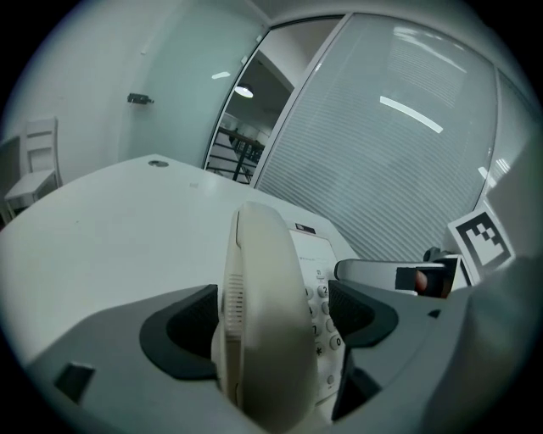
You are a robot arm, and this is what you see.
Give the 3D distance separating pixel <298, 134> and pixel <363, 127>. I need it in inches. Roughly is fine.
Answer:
approximately 13 in
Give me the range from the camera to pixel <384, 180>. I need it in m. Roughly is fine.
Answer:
approximately 0.41 m
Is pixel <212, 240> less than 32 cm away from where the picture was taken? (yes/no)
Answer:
yes
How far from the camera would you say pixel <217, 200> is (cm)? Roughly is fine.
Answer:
approximately 27 cm
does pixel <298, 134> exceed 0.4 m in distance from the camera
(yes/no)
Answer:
yes
